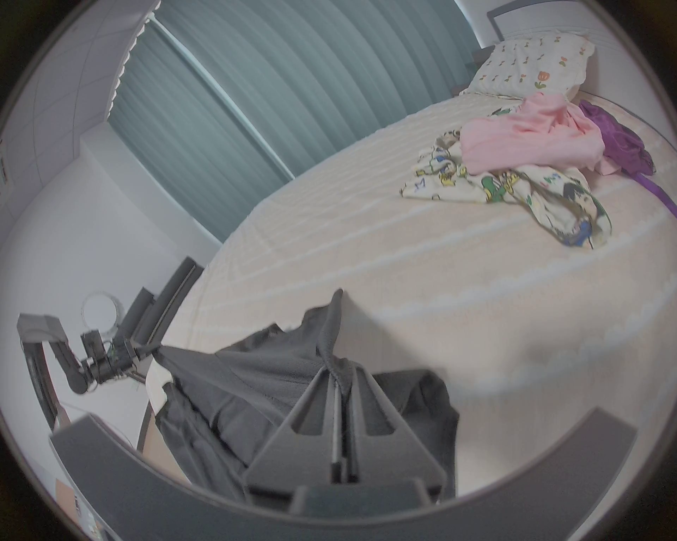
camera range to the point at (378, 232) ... 268 mm
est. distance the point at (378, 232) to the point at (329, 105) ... 1354 mm
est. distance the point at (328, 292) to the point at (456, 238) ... 172 mm
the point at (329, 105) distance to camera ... 1023 mm
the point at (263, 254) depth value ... 498 mm
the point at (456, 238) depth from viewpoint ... 183 mm
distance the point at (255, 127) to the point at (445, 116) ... 1397 mm
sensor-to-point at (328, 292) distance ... 247 mm
